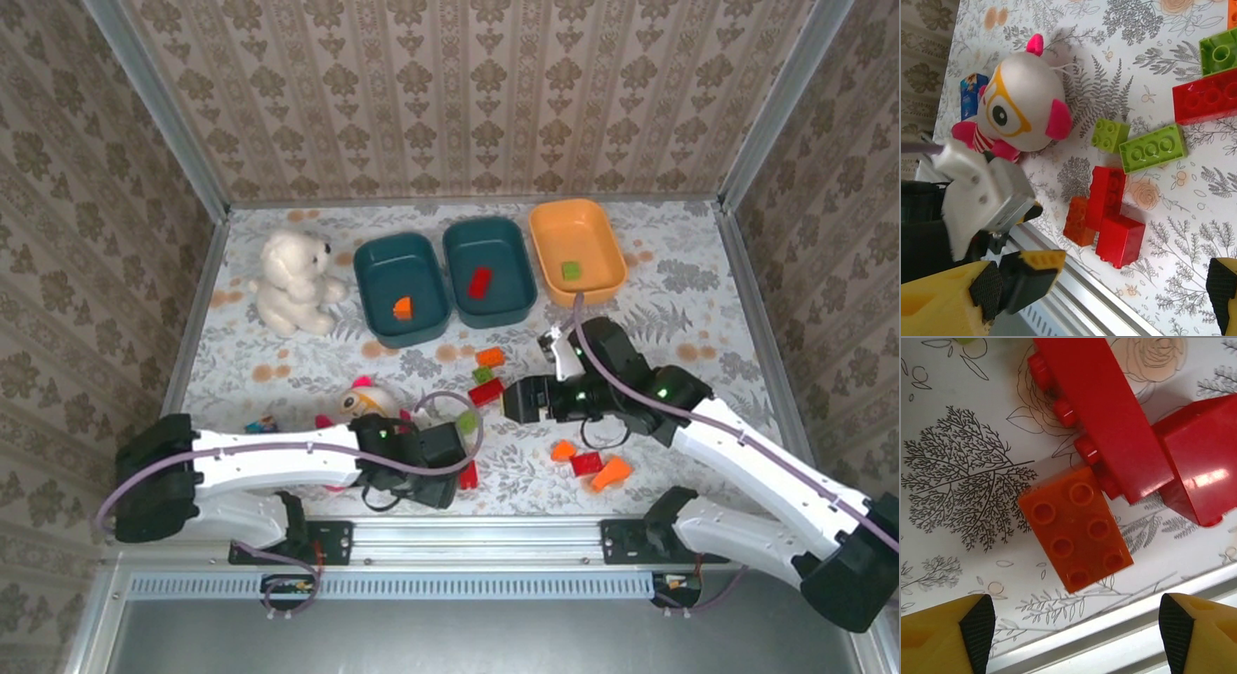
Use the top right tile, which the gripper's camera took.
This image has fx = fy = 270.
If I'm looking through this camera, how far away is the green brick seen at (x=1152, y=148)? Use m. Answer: 0.263 meters
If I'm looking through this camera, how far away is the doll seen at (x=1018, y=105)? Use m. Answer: 0.288 meters
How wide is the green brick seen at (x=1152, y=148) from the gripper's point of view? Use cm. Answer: 3.2 centimeters
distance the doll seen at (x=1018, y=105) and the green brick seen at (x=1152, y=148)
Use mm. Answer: 146 millimeters
